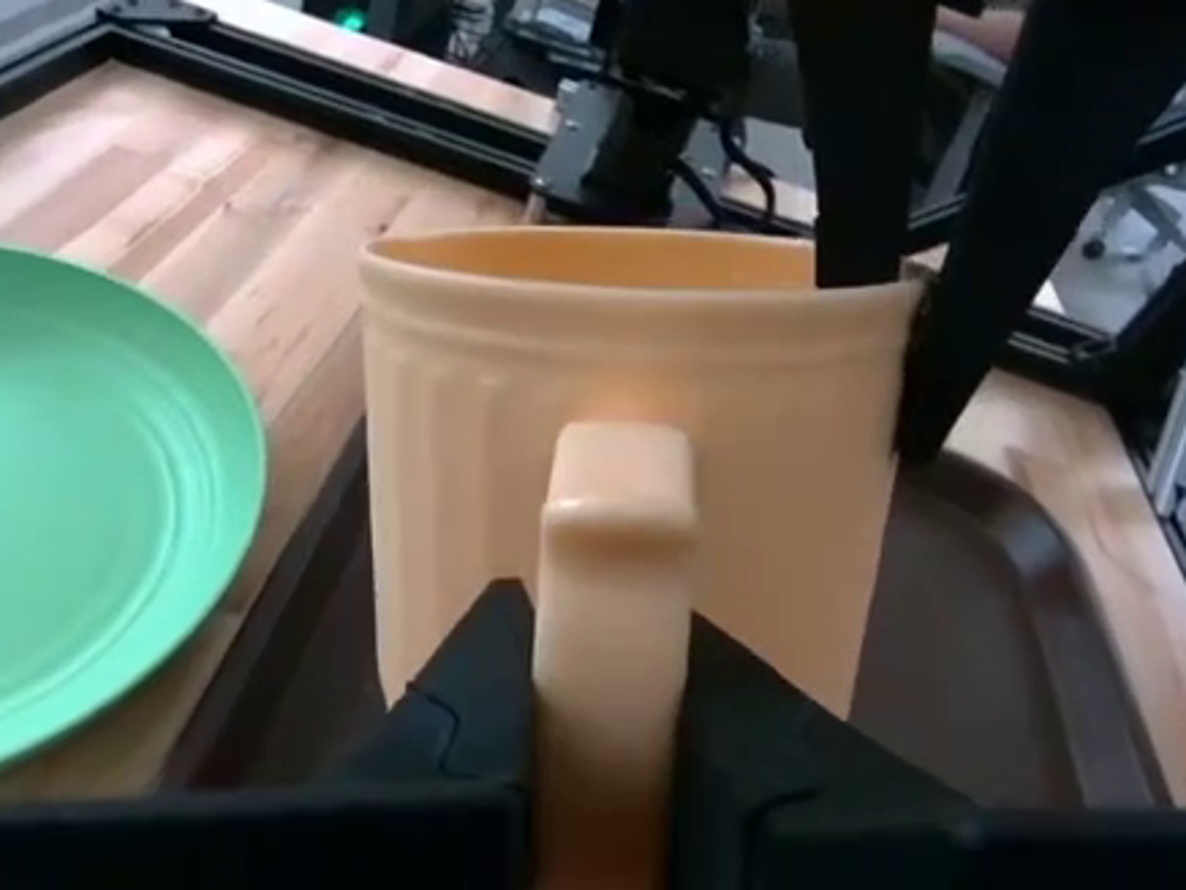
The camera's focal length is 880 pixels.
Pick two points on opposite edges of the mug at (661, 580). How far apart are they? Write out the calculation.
True size ≈ 7.4 cm
Opposite edges: (376, 572), (871, 586)
Size in the image = sqrt((871 - 376)^2 + (586 - 572)^2) = 495 px
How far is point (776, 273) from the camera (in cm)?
16.7
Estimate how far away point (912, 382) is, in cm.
12.0
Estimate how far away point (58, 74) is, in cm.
55.7
